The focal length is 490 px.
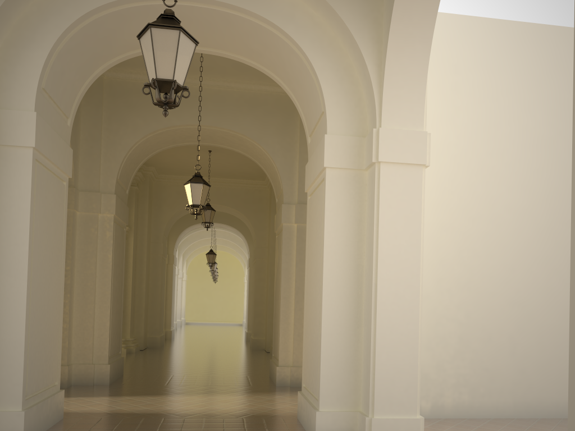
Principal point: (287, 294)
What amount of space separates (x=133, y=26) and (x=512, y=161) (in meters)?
6.24

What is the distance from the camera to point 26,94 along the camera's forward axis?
5.92m

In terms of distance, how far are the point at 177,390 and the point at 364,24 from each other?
7203 millimetres

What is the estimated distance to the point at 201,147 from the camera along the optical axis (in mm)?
15303

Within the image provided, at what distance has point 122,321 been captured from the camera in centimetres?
1162

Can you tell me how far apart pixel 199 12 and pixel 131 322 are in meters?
12.4

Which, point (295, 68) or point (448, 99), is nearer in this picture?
point (295, 68)

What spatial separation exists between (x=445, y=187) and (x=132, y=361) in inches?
403

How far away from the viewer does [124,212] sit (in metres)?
11.4

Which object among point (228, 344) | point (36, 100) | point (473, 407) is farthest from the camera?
point (228, 344)

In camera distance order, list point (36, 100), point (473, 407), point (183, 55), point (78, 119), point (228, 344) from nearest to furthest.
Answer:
point (183, 55)
point (36, 100)
point (473, 407)
point (78, 119)
point (228, 344)

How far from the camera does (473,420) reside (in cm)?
796

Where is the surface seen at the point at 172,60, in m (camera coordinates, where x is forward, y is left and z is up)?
(3.94, 0.92, 1.87)

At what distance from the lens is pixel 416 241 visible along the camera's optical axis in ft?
20.1

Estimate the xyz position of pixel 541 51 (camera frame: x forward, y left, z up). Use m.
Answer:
(8.37, -4.32, 4.12)

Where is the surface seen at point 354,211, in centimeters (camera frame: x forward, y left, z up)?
(643, -88, 107)

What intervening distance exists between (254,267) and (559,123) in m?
13.1

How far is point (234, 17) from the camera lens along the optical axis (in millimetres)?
6533

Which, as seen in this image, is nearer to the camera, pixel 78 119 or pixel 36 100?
pixel 36 100

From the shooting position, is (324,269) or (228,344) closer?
(324,269)

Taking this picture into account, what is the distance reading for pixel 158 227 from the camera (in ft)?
61.7

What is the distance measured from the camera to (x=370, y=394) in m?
6.04

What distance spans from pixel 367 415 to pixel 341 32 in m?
4.88
